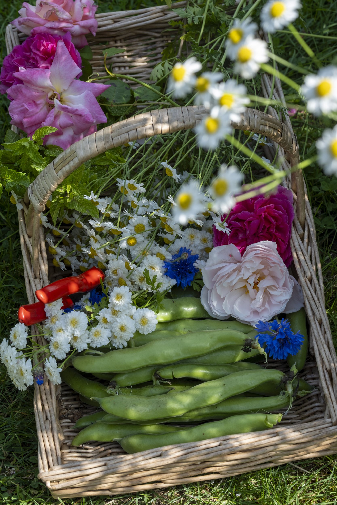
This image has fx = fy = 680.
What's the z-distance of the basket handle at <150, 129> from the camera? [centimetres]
53.0
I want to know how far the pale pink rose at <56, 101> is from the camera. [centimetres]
61.4
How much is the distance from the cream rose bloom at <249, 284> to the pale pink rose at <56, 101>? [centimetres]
24.1
